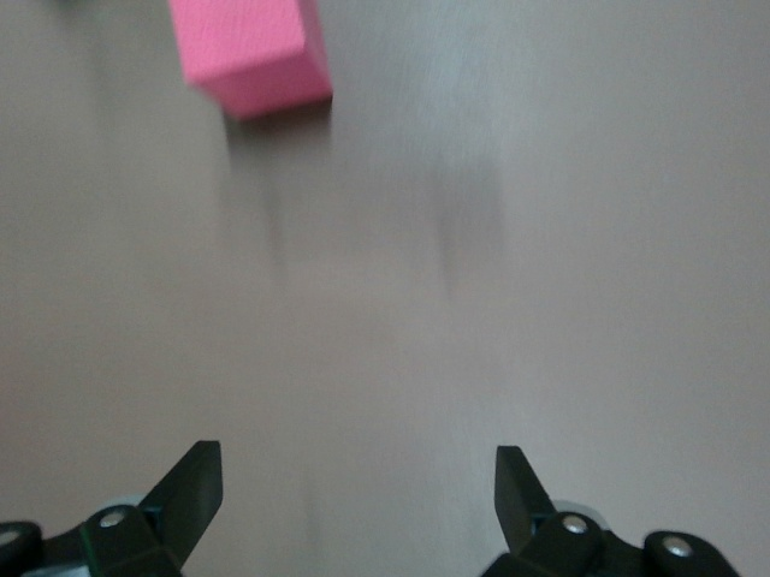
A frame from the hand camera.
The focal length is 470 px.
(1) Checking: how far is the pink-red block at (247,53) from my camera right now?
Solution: Looks like 21.2 cm.
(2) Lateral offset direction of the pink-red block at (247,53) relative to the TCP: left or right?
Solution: Easy: left.
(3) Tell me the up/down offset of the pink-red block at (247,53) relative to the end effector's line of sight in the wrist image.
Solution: 16.8 cm up in the tool frame.
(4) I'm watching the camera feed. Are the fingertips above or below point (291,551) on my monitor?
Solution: The fingertips appear above point (291,551) in the image.
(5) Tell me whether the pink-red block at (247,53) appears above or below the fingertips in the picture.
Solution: The pink-red block at (247,53) appears above the fingertips in the picture.
